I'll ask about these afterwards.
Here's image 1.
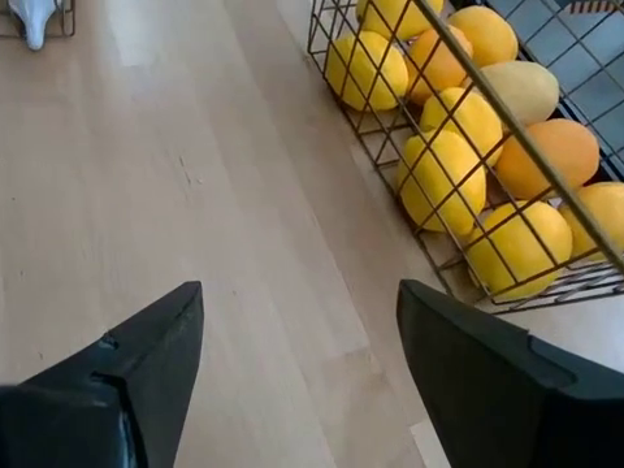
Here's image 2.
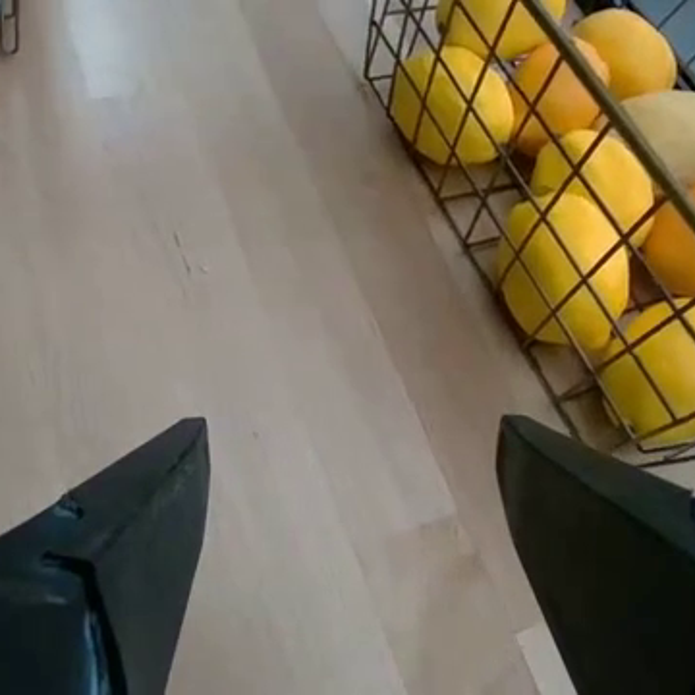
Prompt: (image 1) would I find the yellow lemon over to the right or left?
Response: right

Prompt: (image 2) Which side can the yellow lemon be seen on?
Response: right

